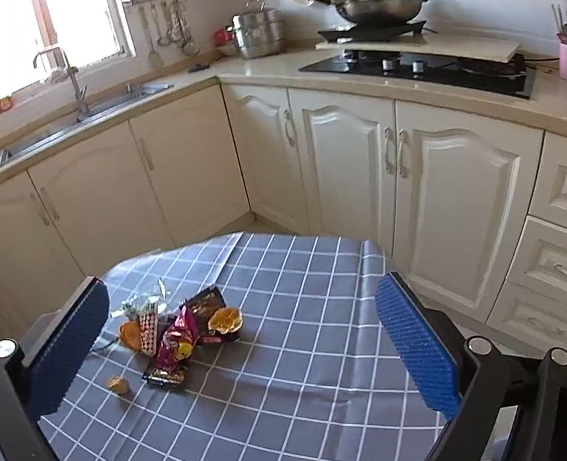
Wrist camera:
depth reading for the grey checked cloth located at (294, 417) = 0.280 meters
the surface at (167, 302) camera depth = 0.421 meters
the hob located at (418, 66) z distance from camera = 0.779 meters
